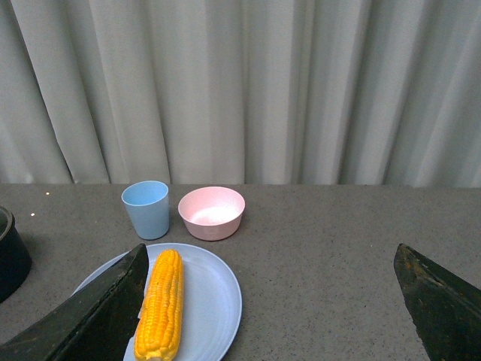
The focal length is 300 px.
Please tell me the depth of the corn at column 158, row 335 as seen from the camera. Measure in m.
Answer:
0.316 m
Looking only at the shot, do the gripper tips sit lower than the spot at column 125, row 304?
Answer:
no
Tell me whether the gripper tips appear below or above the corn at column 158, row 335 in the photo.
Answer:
above
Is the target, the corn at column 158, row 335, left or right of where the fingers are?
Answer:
left
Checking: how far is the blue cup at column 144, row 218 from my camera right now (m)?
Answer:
0.494 m
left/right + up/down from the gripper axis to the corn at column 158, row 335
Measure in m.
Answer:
left by 0.096 m and down by 0.227 m
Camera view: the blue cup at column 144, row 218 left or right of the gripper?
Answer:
left
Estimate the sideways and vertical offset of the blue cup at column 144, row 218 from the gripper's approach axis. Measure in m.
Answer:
left by 0.168 m and down by 0.227 m
